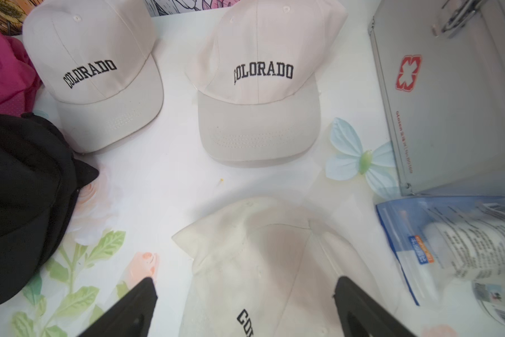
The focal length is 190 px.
For the fingertips to be even with the case at <449, 107>, the arm must advance 0.111 meters.
The left/right gap between the gripper fingers and the case at <449, 107> measures 0.177 meters to the right.
